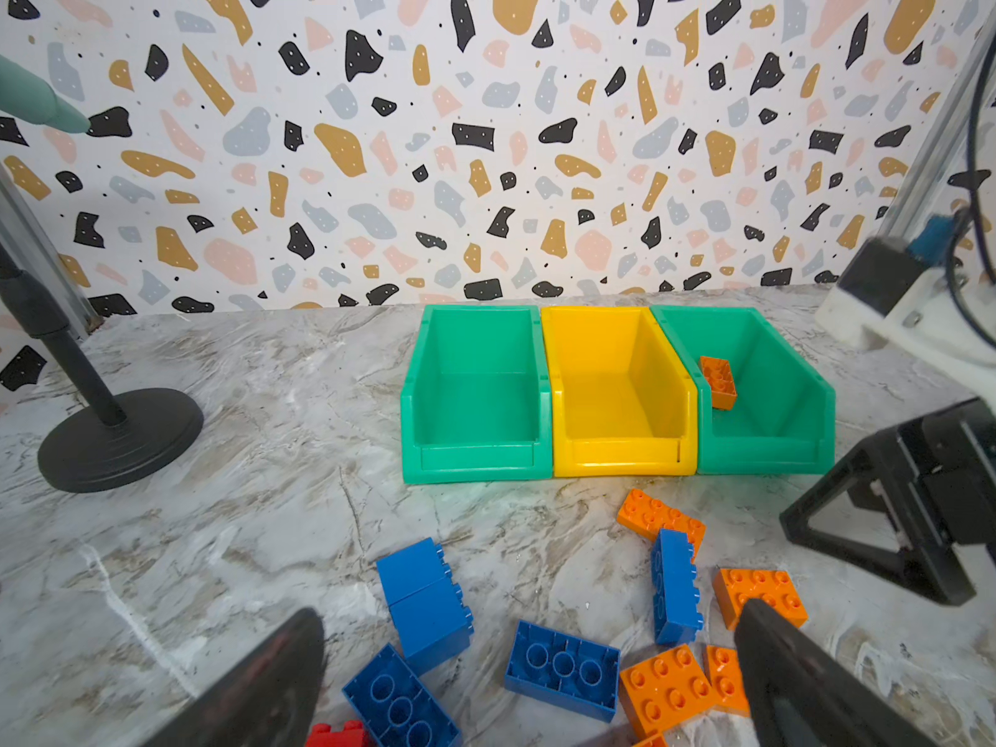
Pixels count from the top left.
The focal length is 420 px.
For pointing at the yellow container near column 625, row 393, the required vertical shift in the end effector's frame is down.
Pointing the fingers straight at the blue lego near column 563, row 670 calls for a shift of 2.0 centimetres to the right and 16.4 centimetres down.
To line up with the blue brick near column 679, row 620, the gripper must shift right.
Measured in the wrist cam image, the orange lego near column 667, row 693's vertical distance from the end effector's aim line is 16.2 centimetres down.
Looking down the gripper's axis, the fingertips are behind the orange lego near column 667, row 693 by 7.5 centimetres.
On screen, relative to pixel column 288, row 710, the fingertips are higher.
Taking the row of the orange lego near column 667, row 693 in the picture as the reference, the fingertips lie above it.
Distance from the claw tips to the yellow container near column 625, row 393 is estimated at 38.9 centimetres.
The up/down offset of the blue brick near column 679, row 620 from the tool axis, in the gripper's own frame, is 14.5 centimetres down.
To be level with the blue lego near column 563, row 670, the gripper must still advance 8.8 centimetres.
